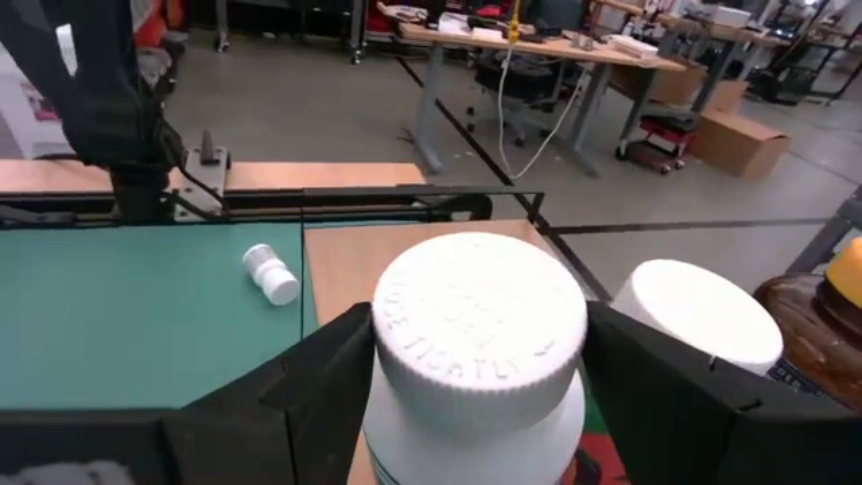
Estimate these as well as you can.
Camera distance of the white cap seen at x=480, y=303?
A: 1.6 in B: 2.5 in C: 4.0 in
C
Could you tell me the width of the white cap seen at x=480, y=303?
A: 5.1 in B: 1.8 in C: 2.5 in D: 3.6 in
B
